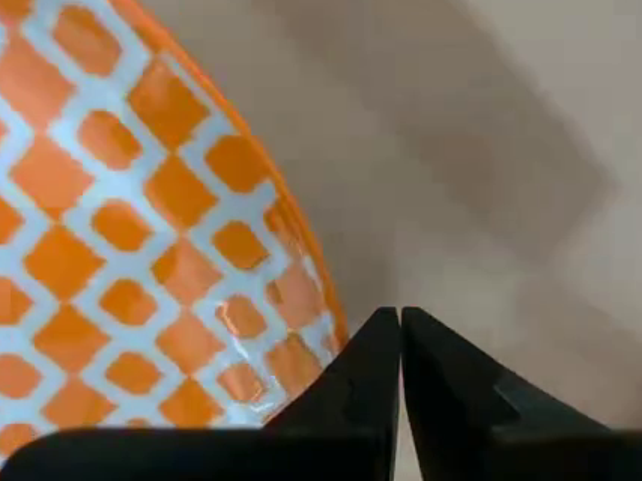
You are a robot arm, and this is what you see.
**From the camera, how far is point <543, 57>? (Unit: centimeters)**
~10.4 cm

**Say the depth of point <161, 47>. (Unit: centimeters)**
~9.3 cm

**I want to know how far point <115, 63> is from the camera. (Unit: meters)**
~0.092 m

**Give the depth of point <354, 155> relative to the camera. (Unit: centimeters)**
~10.6 cm

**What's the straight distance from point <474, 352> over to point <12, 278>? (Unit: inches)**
~3.6 in

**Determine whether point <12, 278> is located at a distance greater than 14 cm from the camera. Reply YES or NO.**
NO

